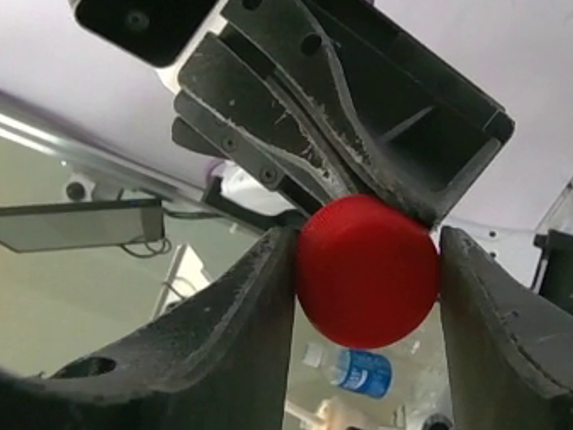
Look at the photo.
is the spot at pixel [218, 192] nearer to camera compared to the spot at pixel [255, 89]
nope

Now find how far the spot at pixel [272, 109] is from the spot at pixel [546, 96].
64.5 centimeters

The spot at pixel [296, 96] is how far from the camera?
20.6 centimeters

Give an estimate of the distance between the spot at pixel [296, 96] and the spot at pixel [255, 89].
1.9 centimeters

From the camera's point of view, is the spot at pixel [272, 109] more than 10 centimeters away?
yep

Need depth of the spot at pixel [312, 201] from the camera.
24.5 centimeters

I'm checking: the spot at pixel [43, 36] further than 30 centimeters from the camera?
yep

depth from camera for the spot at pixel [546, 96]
76.3 centimeters

